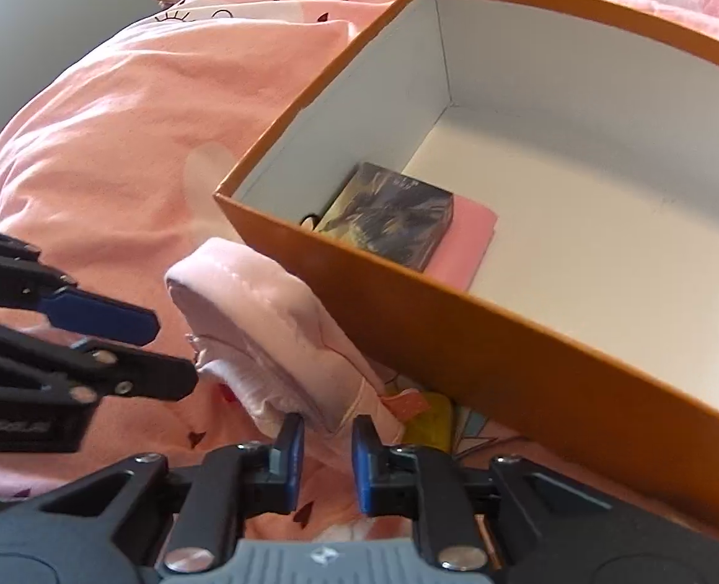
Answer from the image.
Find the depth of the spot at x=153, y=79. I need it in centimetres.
About 28.8 centimetres.
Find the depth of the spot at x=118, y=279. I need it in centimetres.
About 23.9 centimetres.
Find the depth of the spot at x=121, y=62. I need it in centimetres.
About 28.3 centimetres.
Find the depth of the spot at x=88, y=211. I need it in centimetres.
About 24.0 centimetres.
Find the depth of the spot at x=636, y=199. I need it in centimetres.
About 26.8 centimetres.
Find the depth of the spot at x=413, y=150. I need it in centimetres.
About 32.2 centimetres.
